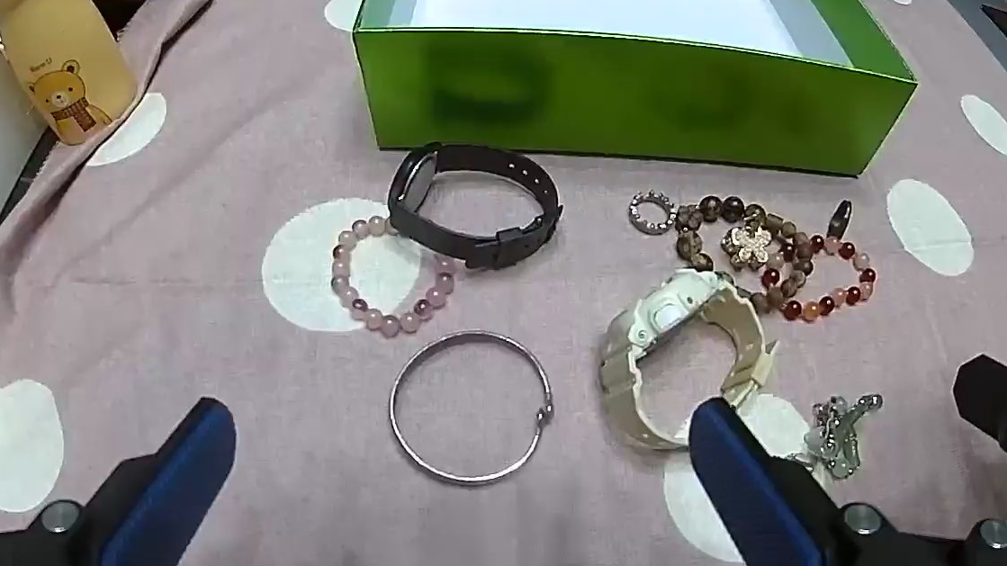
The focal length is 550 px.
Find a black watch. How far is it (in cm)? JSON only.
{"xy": [497, 251], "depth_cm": 22.2}
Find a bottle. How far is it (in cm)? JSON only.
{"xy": [67, 60], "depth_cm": 25.6}
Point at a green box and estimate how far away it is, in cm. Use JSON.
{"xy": [527, 11], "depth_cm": 33.9}
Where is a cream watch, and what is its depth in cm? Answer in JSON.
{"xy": [687, 295], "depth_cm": 18.0}
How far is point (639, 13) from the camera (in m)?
0.337
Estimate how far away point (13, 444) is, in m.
0.188
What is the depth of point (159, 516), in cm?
7.3
